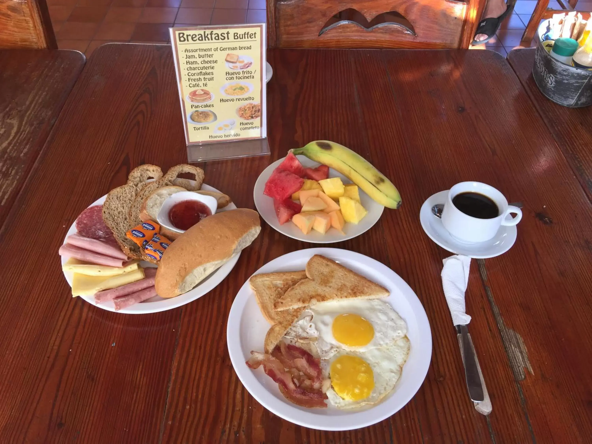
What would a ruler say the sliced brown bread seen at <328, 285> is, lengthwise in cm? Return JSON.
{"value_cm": 15}
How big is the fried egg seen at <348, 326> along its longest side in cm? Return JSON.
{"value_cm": 15}
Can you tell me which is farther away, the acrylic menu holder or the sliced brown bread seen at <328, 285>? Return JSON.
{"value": "acrylic menu holder"}
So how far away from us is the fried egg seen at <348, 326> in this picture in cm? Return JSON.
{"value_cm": 74}
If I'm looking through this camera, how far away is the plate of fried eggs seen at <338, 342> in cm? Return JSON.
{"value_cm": 72}
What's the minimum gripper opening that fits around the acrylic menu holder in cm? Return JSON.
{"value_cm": 13}
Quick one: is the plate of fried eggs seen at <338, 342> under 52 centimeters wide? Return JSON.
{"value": true}
